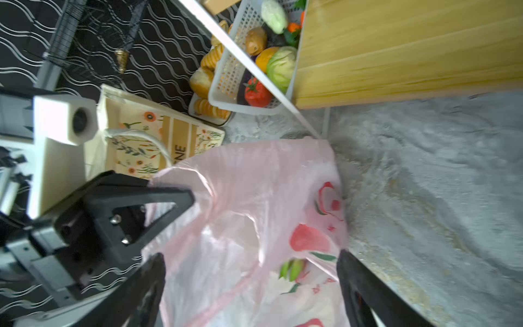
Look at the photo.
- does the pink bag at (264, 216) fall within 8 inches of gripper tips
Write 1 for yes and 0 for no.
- 1
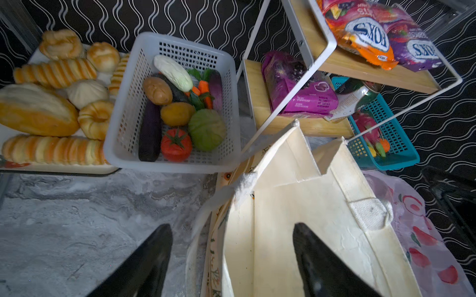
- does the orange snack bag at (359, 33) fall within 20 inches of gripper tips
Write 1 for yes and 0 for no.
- 1
